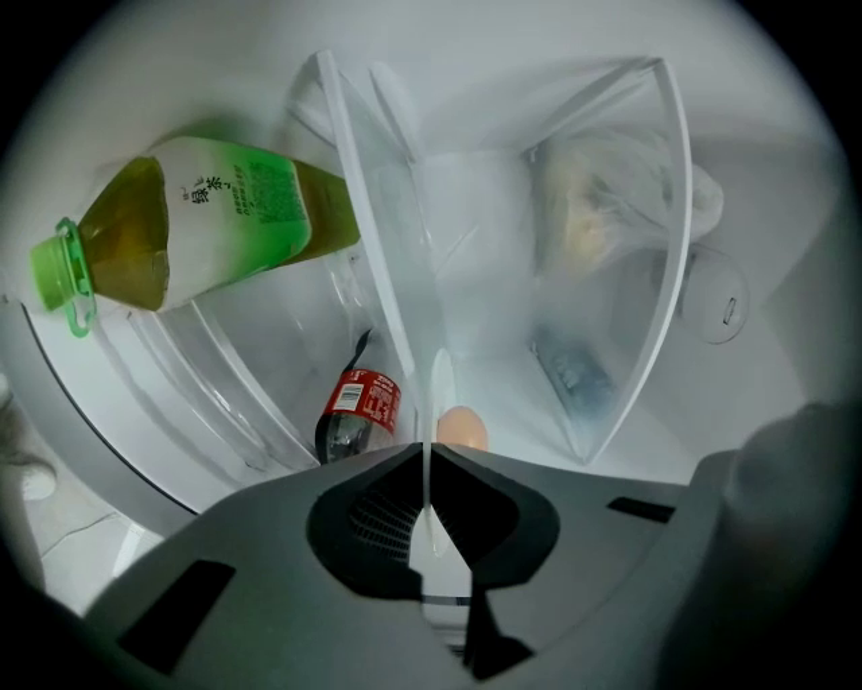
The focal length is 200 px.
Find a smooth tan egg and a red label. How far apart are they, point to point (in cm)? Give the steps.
Smooth tan egg: pixel (462, 427), depth ≈ 14.3 cm
Red label: pixel (367, 394), depth ≈ 25.7 cm
Gap across the image ≈ 10.6 cm
Depth gap = 25.7 − 14.3 = 11.4 cm
Distance = √(gap across the image² + depth gap²) = √(10.6² + 11.4²) = 15.6 cm
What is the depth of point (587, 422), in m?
0.251
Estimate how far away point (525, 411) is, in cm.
31.2
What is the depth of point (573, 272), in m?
0.267
